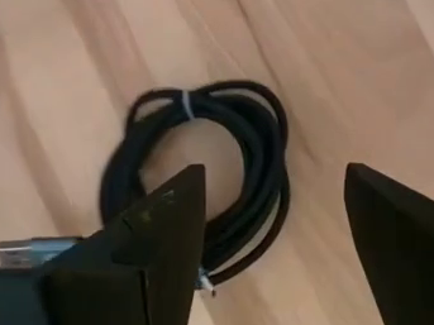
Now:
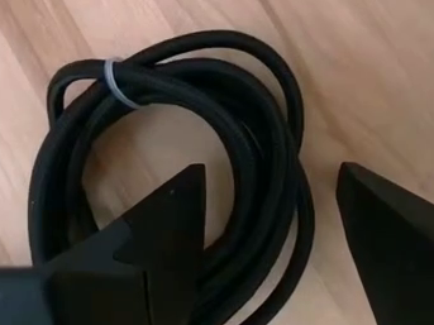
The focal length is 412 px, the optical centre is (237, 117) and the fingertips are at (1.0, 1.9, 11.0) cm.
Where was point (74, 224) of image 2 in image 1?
[128, 198]
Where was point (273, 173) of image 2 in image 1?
[267, 166]
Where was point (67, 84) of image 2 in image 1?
[146, 102]
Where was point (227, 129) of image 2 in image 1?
[241, 138]
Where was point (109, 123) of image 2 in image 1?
[166, 130]
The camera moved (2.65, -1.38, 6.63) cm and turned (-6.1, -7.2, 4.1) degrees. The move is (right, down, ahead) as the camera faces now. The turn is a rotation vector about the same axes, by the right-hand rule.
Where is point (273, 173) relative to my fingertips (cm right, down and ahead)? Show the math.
Match in image 1: (267, 166)
Lens distortion: small
Corrected for the turn = (267, 166) rotated by (6.1, 7.2, -4.1) degrees = (321, 118)
Disparity in y = 118 - 173 = -55 px
Pixels from centre = 118 - 117 = 1 px
Depth = (focal length · move down - pixels from centre · move ahead) / disparity = (412 · (-1.38) - 1 · 6.63) / (-55) = (-568.56 - 6.63) / (-55) = -575.19 / (-55) = 10.5 cm
Right of the camera = (x - centre x) · depth / focal length = (273 - 237) · 10.5 / 412 = 0.9 cm
Down from the camera = (y - centre y) · depth / focal length = (173 - 117) · 10.5 / 412 = 1.4 cm
From the fingertips = (right, down, depth) - fingertips = (0.9, 1.4, 10.5) - (1.0, 1.9, 11.0) = (-0.1, -0.5, -0.5) cm
Between the fingers? yes
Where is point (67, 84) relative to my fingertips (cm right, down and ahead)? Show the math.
Match in image 1: (146, 102)
Lens distortion: small
Corrected for the turn = (146, 102) rotated by (6.1, 7.2, -4.1) degrees = (196, 63)
Disparity in x = 196 - 67 = 129 px
Pixels from centre = 196 - 237 = -41 px
Depth = (focal length · move right - pixels from centre · move ahead) / disparity = (412 · 2.65 - (-41) · 6.63) / 129 = (1091.8 - (-271.83)) / 129 = 1363.63 / 129 = 10.6 cm
Right of the camera = (x - centre x) · depth / focal length = (67 - 237) · 10.6 / 412 = -4.4 cm
Down from the camera = (y - centre y) · depth / focal length = (84 - 117) · 10.6 / 412 = -0.8 cm
From the fingertips = (right, down, depth) - fingertips = (-4.4, -0.8, 10.6) - (1.0, 1.9, 11.0) = (-5.4, -2.7, -0.4) cm
Between the fingers? no
